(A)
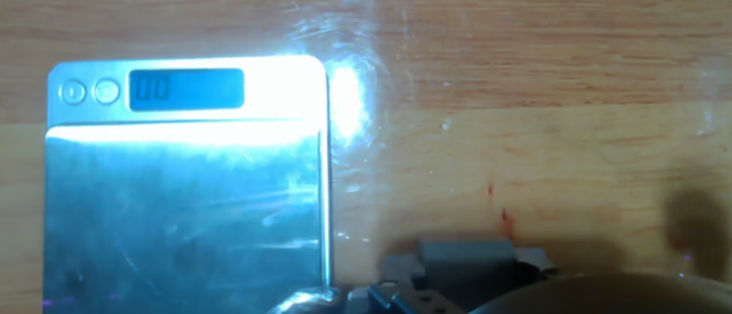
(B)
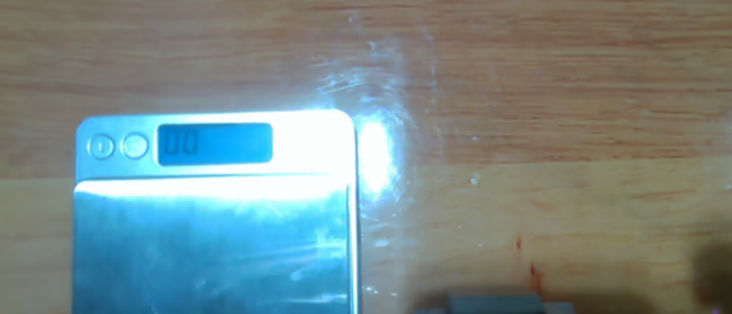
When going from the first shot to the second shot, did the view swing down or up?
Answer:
Up.
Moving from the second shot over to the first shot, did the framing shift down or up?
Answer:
Down.
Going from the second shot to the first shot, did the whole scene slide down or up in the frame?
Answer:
Up.
